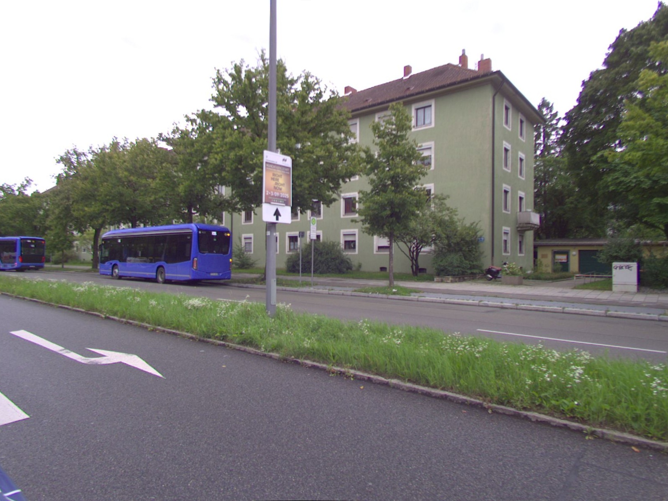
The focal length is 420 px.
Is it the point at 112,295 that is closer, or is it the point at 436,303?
the point at 112,295

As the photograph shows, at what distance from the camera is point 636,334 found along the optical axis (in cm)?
899

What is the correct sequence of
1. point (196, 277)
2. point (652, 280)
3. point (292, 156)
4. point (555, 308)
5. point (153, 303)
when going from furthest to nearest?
1. point (196, 277)
2. point (652, 280)
3. point (555, 308)
4. point (153, 303)
5. point (292, 156)

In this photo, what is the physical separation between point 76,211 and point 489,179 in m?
33.4

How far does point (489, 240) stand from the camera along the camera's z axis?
27130mm

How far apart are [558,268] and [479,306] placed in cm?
2182

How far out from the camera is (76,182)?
3284 centimetres

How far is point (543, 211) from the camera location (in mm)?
40154

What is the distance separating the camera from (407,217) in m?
18.3

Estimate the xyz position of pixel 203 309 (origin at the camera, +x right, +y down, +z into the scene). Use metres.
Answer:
(-2.44, 1.07, 7.65)

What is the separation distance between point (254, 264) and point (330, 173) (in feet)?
62.1

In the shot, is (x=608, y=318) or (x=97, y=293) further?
(x=608, y=318)

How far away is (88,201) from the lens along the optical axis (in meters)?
32.8

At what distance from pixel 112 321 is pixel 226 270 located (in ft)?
46.5

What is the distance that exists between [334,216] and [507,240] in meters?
13.2

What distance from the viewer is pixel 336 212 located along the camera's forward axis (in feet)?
114

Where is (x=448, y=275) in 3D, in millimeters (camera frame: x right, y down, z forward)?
(6186, 1318, 23030)

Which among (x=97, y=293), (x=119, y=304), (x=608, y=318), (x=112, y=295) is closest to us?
(x=119, y=304)

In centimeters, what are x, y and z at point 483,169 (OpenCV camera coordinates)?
(957, -504, 2740)

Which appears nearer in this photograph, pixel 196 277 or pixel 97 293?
pixel 97 293

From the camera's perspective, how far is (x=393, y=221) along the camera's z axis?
57.4 feet

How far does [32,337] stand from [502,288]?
17928 millimetres

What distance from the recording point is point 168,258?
23518mm
